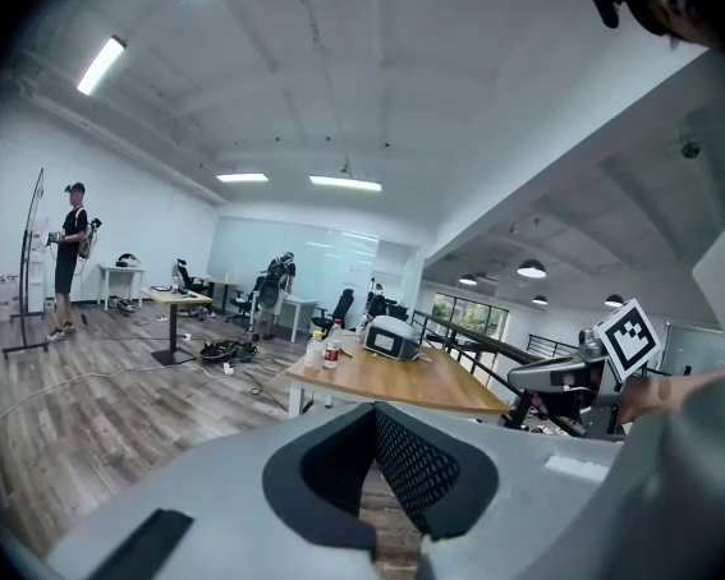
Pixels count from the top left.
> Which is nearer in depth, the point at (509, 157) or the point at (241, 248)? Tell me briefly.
The point at (509, 157), I think.
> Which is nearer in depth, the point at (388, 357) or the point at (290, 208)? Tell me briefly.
The point at (388, 357), I think.
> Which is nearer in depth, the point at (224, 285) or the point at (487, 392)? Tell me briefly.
The point at (487, 392), I think.
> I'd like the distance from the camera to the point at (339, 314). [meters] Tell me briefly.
Close to 3.75 m.
